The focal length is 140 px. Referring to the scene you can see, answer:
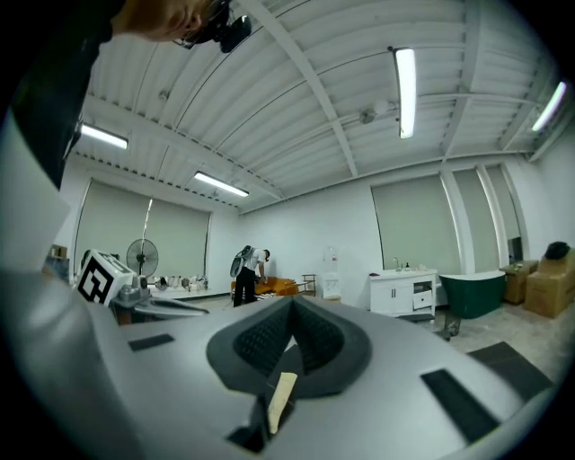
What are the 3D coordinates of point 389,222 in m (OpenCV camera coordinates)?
(1.901, -0.118, 2.323)

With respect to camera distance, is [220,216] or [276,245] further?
[220,216]

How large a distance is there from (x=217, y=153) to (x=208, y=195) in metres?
1.965

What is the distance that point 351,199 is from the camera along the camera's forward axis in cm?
277.0

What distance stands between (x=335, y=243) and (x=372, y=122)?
89.81 inches

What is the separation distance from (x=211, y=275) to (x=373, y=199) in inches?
185.07

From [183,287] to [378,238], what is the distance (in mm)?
4718

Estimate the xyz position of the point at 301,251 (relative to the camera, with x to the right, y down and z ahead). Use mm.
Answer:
(219, 548, 3219)

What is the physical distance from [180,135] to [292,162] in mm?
2020

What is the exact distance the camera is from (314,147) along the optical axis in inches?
82.99

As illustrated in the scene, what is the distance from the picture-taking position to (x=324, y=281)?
2300 mm

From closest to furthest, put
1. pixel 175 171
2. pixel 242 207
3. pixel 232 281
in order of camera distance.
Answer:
pixel 175 171, pixel 232 281, pixel 242 207

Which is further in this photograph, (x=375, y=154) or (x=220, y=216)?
(x=220, y=216)

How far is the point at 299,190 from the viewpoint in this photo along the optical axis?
331.2 centimetres

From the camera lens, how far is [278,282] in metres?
3.069

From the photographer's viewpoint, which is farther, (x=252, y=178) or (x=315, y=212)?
(x=315, y=212)

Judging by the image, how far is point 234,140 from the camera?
1.864 m

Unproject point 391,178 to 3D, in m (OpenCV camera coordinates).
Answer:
(2.059, -1.044, 2.362)

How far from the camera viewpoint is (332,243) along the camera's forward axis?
9.310ft

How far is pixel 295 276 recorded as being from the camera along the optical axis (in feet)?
10.421

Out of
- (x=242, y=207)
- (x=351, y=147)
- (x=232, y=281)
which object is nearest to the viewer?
(x=351, y=147)

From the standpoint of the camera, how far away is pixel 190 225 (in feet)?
11.227

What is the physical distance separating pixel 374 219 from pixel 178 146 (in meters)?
3.681
